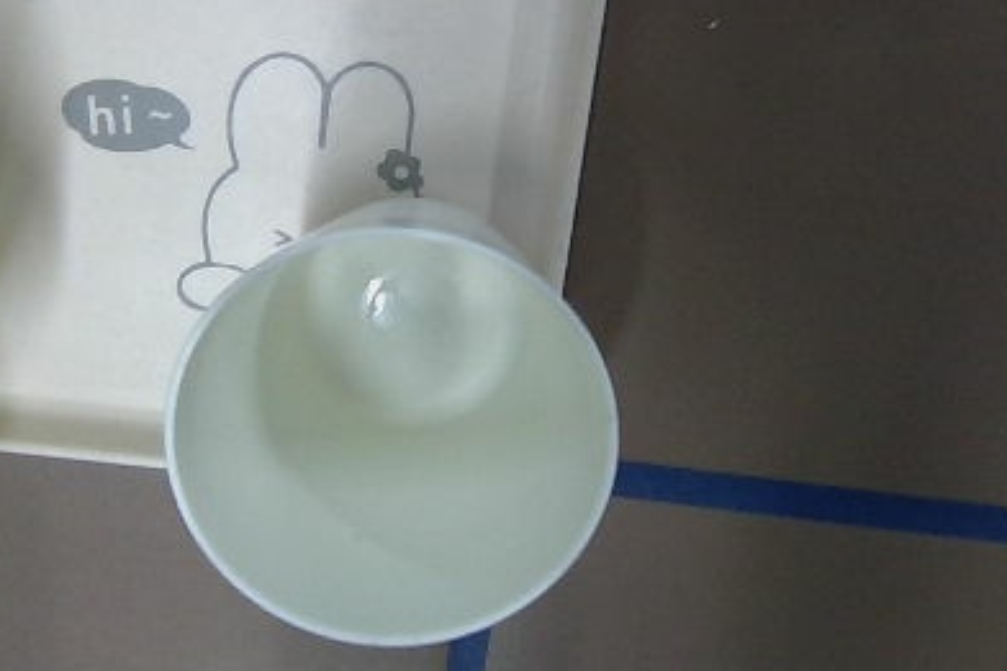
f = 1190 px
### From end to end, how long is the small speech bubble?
~1.1 inches

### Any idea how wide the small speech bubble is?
~0.6 inches

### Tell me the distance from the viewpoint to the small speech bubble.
~10.6 inches

